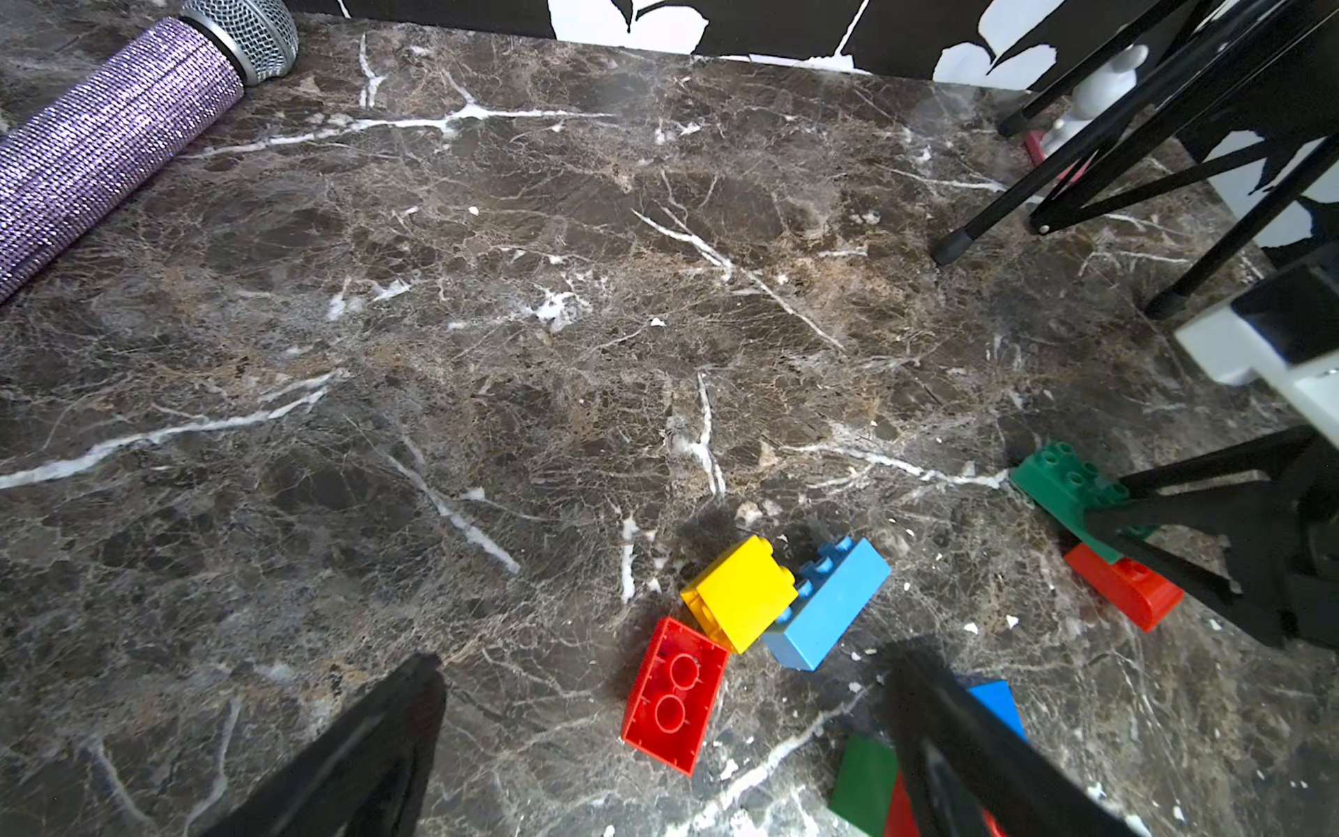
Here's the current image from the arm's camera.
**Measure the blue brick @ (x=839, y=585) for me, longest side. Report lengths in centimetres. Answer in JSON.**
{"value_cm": 6.9}

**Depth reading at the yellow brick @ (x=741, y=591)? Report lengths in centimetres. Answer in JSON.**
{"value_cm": 21.2}

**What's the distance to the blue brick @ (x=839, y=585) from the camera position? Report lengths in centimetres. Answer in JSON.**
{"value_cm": 22.2}

